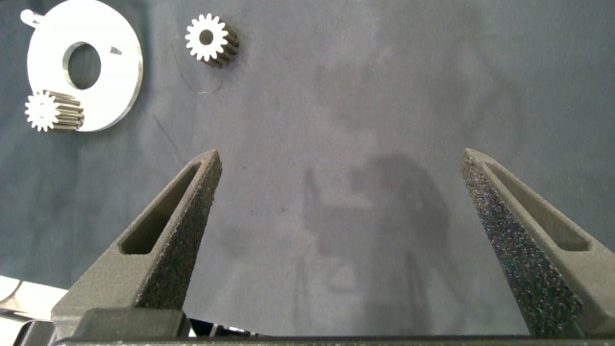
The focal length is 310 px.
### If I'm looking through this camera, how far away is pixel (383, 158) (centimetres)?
About 28.1 cm.

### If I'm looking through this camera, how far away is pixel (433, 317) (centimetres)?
About 28.0 cm.

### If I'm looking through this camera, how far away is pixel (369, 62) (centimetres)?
About 27.9 cm.

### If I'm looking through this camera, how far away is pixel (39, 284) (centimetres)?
About 36.7 cm.

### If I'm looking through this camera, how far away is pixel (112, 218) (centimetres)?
About 34.2 cm.

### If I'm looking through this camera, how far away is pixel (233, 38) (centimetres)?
About 29.0 cm.

